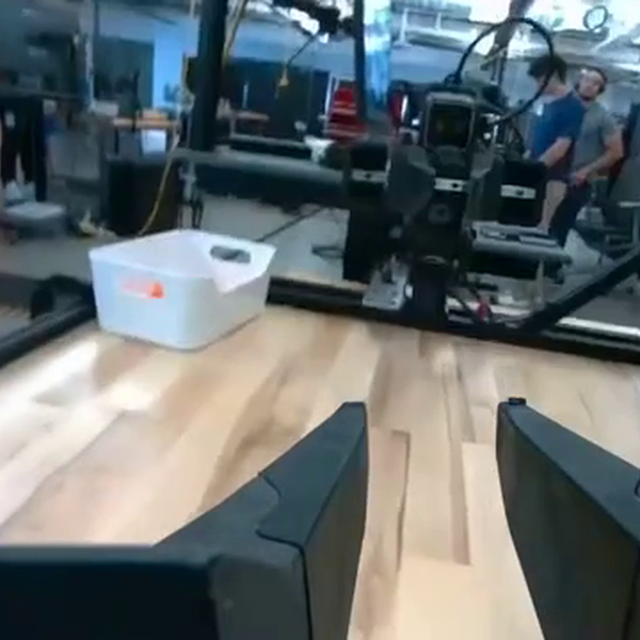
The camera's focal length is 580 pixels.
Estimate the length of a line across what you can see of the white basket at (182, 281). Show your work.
Physical size ≈ 19.9 cm
Edge pixels: (93, 272), (264, 303)
Apparent size = √((264 − 93)² + (303 − 272)²) = 174 px
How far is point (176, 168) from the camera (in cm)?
111.0
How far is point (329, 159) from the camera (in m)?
1.241
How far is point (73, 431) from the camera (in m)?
0.425
